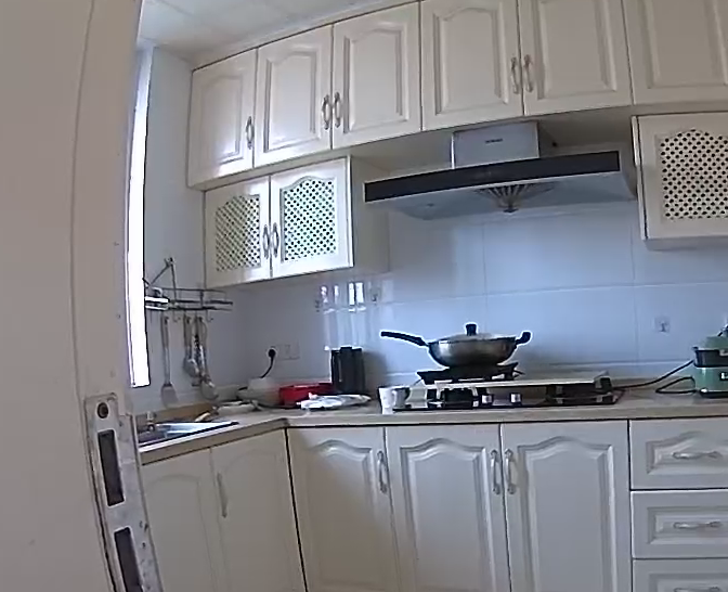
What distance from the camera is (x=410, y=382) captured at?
2.70m

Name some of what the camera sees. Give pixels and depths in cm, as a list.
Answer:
- wok [463, 347]: 230.3 cm

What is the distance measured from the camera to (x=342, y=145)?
8.143 ft

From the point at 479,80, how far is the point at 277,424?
137.4cm

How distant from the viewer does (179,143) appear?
2803 mm

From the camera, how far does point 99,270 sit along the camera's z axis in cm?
37.2

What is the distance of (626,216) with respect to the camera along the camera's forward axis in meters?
2.32

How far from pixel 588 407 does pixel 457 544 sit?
2.063 feet

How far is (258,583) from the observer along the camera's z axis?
2.06 meters

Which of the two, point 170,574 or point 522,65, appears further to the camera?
point 522,65

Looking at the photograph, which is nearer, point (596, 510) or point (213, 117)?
point (596, 510)

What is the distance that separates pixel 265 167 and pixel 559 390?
1457mm

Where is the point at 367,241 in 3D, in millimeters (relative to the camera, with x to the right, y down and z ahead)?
(11, -216, 2652)

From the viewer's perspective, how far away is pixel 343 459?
2.25m

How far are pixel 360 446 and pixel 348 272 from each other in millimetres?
741

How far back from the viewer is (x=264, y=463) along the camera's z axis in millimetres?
2228

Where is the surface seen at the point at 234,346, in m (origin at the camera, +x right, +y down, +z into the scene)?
(-0.588, 0.210, 2.996)

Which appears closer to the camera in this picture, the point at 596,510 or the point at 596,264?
the point at 596,510
